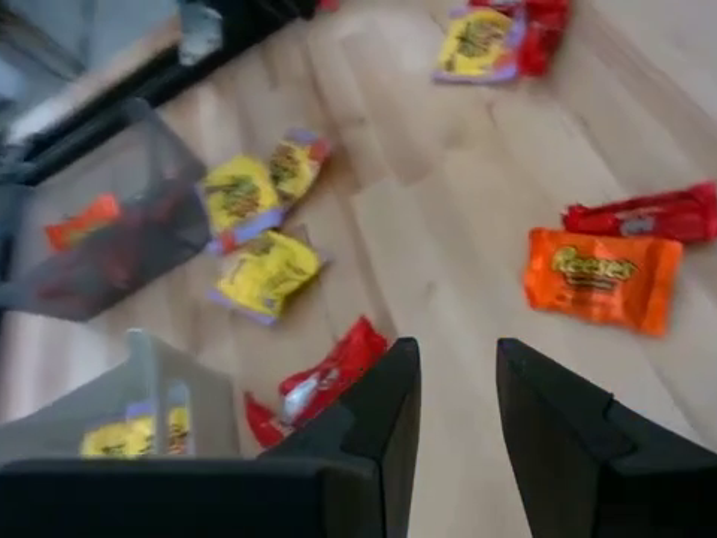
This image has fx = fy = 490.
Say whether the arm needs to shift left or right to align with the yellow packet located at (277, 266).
left
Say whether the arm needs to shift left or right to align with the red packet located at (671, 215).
right
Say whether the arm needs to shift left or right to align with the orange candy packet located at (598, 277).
right
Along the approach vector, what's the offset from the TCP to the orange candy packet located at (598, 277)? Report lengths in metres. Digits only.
0.163
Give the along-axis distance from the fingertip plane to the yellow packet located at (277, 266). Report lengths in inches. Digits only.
10.3
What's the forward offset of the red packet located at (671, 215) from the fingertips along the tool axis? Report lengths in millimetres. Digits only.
178
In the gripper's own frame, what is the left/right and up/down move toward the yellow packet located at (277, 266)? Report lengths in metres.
left 0.119, then down 0.069
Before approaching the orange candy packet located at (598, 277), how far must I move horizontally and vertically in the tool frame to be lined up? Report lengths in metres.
right 0.094, then down 0.041
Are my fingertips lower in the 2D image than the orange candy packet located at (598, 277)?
yes
